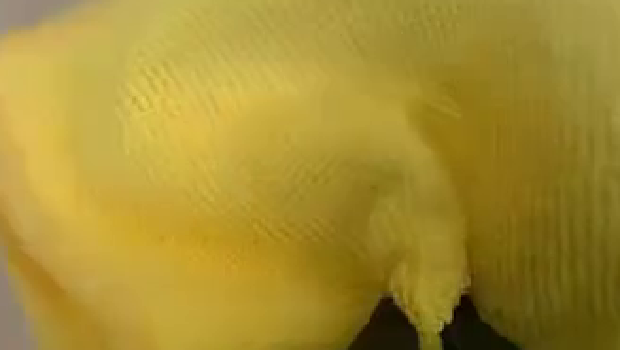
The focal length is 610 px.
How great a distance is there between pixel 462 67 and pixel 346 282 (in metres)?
0.042

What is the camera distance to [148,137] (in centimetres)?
11.1

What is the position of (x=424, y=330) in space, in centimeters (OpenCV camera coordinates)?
(1.7, 2.3, 8.9)

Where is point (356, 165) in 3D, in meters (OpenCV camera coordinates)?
(0.008, -0.001, 0.106)

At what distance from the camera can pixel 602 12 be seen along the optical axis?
0.095 metres

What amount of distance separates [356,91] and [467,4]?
2.4 cm

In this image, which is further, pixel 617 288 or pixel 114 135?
pixel 114 135

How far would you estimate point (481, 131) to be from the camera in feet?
0.338

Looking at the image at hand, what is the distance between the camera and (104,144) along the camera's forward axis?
11.3 cm

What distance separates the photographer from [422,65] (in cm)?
10.7

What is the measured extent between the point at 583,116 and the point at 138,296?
8.2 cm

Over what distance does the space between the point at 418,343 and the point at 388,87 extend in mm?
46

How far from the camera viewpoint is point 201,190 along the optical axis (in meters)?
0.110

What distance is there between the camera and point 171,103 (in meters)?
0.111

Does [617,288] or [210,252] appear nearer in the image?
[617,288]

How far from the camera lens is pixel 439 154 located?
0.106 metres

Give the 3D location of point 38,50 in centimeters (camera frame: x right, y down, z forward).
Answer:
(-5.0, -2.3, 12.1)

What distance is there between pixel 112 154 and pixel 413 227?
0.178 ft

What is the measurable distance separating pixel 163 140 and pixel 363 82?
3.6cm

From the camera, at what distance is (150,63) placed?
0.112m
